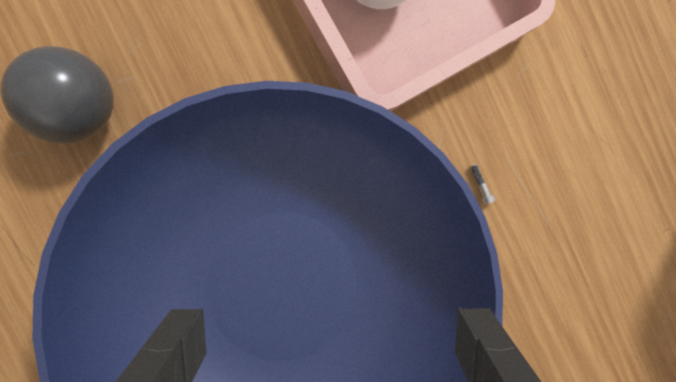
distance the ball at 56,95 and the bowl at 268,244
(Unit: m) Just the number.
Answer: 0.105
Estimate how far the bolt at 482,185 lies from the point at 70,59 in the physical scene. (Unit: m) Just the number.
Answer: 0.191
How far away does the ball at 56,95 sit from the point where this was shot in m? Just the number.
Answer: 0.166
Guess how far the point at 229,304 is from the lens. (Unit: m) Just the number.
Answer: 0.207
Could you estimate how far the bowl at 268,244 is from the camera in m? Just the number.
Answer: 0.209
